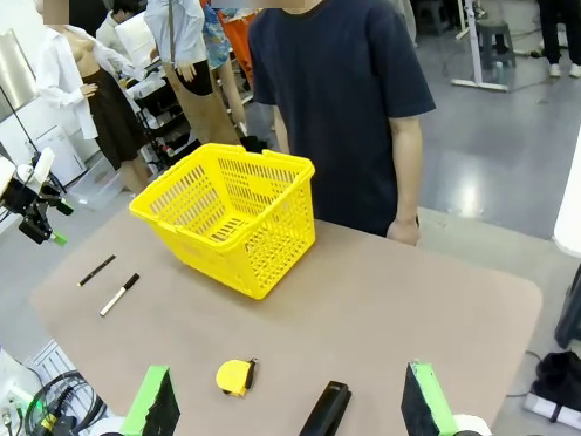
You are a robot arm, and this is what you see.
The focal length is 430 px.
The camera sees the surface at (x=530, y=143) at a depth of 90 inches.
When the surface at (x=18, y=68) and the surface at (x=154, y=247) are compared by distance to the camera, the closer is the surface at (x=154, y=247).
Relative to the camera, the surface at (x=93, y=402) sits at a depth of 37 inches.
